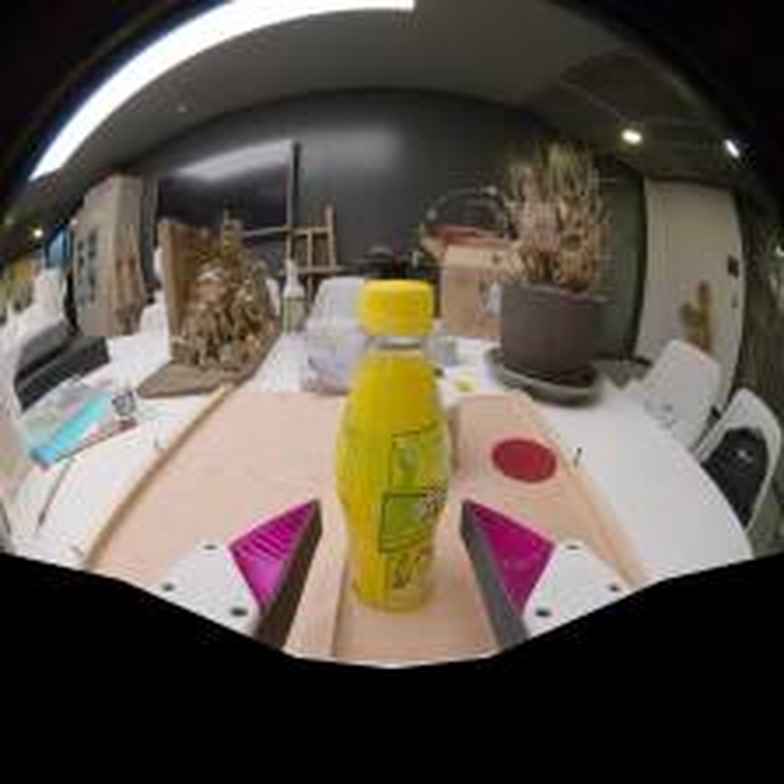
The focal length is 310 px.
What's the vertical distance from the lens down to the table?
around 23.7 centimeters
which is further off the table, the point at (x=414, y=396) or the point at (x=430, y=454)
the point at (x=414, y=396)
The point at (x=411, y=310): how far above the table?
around 21.6 centimeters
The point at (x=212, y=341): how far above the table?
around 8.7 centimeters
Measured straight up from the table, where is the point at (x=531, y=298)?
around 18.1 centimeters
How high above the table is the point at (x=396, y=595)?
around 3.5 centimeters
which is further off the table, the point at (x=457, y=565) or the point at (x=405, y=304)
the point at (x=405, y=304)
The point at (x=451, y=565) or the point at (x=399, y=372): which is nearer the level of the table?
the point at (x=451, y=565)
